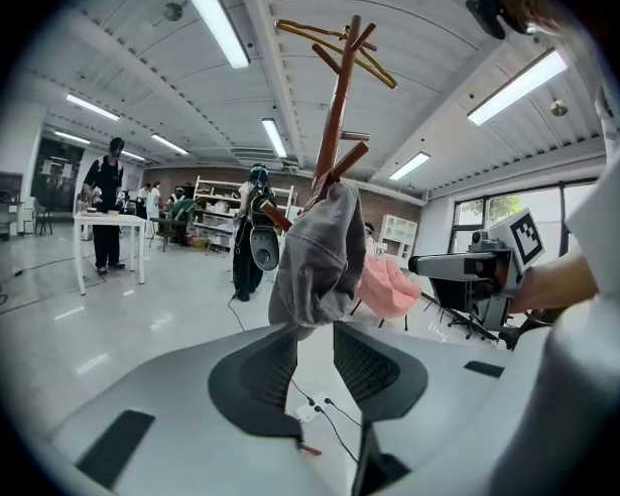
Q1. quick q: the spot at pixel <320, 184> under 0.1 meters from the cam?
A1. No.

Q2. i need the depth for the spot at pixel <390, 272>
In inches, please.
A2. 76.8 inches from the camera.

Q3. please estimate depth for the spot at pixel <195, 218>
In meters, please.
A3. 3.841 meters, roughly.

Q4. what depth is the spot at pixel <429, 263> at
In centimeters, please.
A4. About 18.1 centimeters from the camera.

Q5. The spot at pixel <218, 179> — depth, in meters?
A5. It's 4.112 meters away.

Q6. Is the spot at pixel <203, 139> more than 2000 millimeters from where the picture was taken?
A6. Yes.

